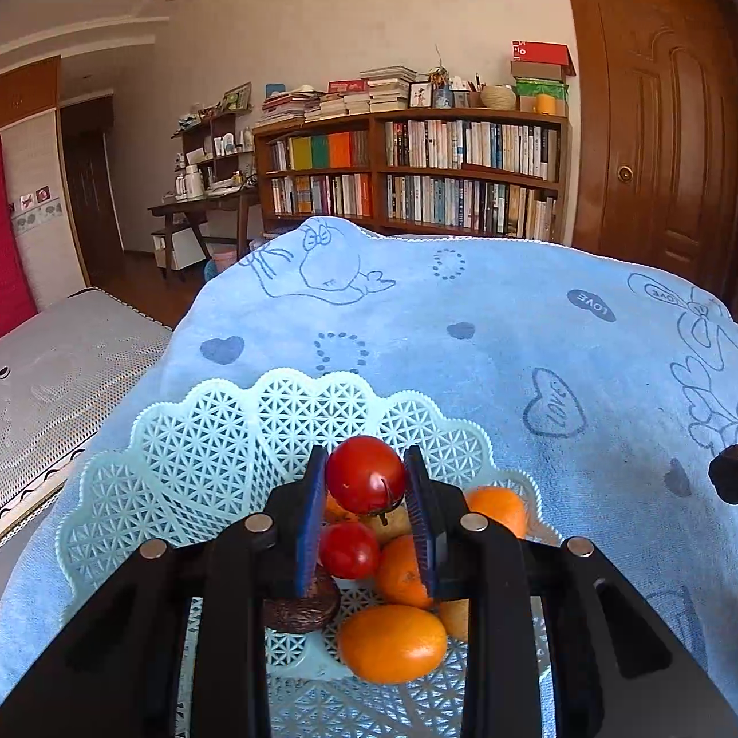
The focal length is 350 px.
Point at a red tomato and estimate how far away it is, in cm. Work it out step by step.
Location: (364, 473)
Edge pixels: (358, 435), (371, 513)
Size in pixels = sqrt((371 - 358)**2 + (513 - 435)**2) = 79 px
Real size ~ 2.6 cm
Distance from the camera = focal length * real size / size in pixels = 350 * 2.6 / 79 = 11.5 cm
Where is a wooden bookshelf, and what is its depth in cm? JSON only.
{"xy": [413, 172], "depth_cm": 133.4}
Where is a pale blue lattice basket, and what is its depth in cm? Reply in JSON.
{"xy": [207, 446], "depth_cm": 17.9}
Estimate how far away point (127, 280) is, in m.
2.980
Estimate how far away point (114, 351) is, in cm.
104.0
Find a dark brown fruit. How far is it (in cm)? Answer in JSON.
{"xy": [302, 610], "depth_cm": 11.8}
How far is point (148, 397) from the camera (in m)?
0.219
